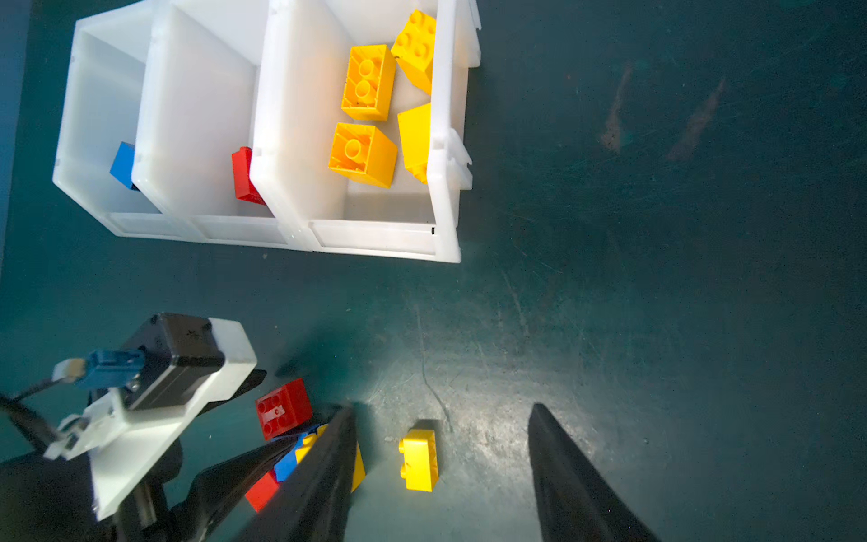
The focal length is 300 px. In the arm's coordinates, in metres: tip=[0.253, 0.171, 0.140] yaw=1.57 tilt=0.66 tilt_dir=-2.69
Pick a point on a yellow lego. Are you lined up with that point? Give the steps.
Yellow lego: at (413, 46)
Going straight down, the gripper lands at: (490, 349)
Error right in the image ~ -0.042 m
Error up in the image ~ 0.198 m
Image right, in the arm's axes = (cos(yaw), sin(yaw)) = (cos(1.57), sin(1.57)) = (0.001, 1.000)
Image up, in the arm's axes = (-sin(yaw), cos(yaw)) = (-1.000, 0.001)
Move = error right * image right + error up * image up = -0.042 * (0.001, 1.000) + 0.198 * (-1.000, 0.001) = (-0.198, -0.042) m
Target = tip + move = (0.253, 0.171) + (-0.198, -0.042) = (0.055, 0.129) m
Distance to move = sqrt((-0.198)**2 + (-0.042)**2) = 0.202 m
Lined up (within 0.02 m)? 0.202 >= 0.02, so no
